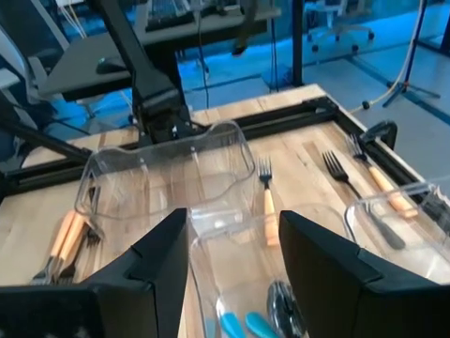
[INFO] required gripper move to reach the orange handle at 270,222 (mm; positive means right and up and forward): [+76, -184, +311]
